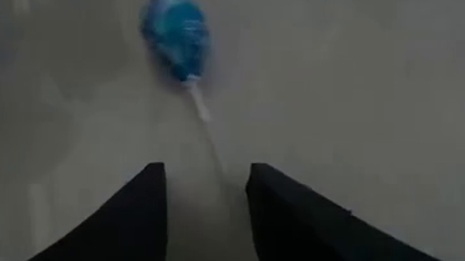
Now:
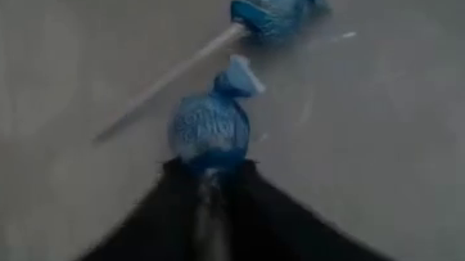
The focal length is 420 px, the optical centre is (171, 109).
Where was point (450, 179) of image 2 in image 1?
[140, 87]
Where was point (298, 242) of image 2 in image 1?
on the gripper
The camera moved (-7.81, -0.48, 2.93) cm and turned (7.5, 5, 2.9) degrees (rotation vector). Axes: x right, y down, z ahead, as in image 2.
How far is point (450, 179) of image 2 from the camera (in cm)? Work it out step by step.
In image 1: (140, 87)
Lens distortion: small
Corrected for the turn = (140, 87) rotated by (-7.5, -5, -2.9) degrees = (103, 145)
Shift in x = 103 - 450 = -347 px
Pixels from centre = 103 - 171 = -68 px
Depth = (focal length × move right - pixels from centre × move ahead) / shift = (420 × (-7.81) - (-68) × 2.93) / (-347) = (-3280.2 - (-199.24)) / (-347) = -3080.96 / (-347) = 8.9 cm
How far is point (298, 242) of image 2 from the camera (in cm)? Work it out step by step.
In image 1: it moves with the camera, so can't triangulate
Estimated depth ≈ 6.5 cm
